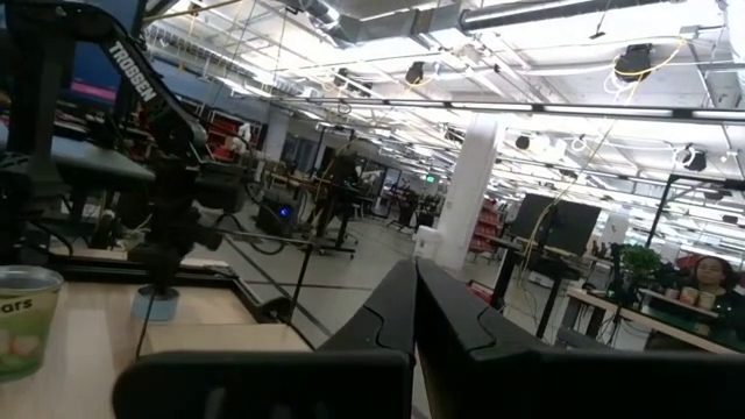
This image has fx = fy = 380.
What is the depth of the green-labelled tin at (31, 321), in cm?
39.8
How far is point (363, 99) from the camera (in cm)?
556.7
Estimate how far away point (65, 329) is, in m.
0.49
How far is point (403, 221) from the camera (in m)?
5.71
